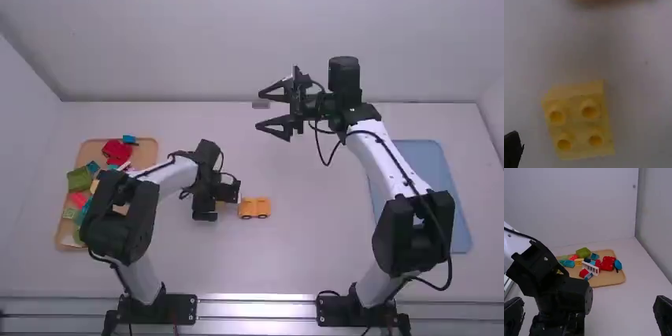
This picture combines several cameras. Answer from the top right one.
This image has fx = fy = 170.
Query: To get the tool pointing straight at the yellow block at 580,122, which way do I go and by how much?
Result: Left by 0.5 in, up by 0.5 in.
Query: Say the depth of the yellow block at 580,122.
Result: About 3.5 in.
